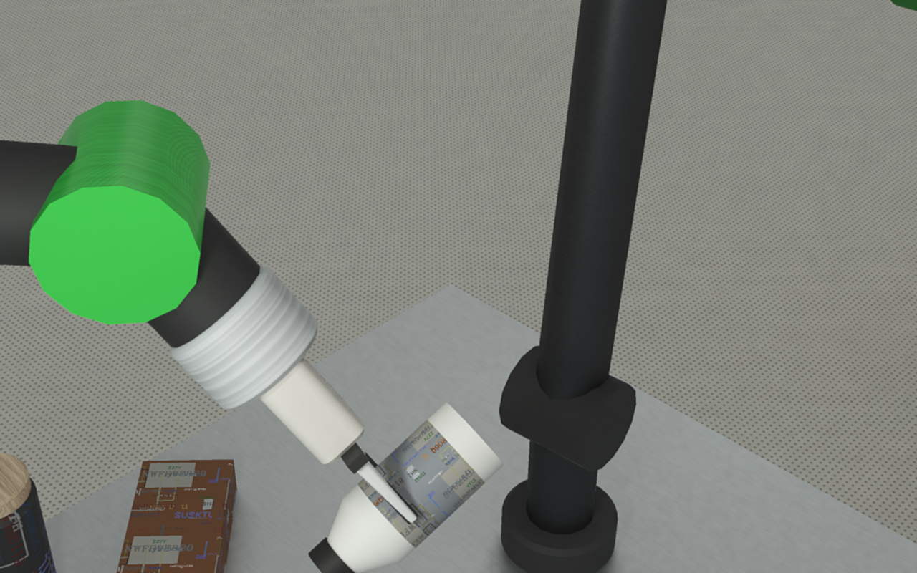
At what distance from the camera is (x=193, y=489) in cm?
108.0

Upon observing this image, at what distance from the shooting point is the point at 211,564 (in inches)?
39.88

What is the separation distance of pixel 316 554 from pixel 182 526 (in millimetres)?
339

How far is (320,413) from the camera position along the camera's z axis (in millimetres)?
700

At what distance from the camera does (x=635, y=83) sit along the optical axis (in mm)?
844

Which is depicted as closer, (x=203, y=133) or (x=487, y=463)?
(x=487, y=463)

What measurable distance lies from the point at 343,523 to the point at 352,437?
0.199 feet

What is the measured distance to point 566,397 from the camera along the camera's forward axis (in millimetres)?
968

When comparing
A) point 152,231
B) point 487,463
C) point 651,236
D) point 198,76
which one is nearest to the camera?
point 152,231

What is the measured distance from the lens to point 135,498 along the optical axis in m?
1.071

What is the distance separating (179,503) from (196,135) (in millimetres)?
448

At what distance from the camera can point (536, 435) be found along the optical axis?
98.9 cm

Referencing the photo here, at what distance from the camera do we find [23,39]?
397.8 centimetres

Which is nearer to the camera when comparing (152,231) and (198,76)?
(152,231)

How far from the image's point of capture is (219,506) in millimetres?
1064

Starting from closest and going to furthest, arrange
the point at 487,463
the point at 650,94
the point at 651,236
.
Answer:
the point at 487,463, the point at 650,94, the point at 651,236

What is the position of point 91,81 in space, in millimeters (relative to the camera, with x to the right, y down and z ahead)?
(-1050, -587, 3752)

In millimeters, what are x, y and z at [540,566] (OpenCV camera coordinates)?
(65, 223, 1043)

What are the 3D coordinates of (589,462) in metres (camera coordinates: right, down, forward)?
(0.097, 0.131, 0.977)

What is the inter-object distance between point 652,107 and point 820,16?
2.915 feet

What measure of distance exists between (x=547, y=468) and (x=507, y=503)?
7.9 cm

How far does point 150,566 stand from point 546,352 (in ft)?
1.143
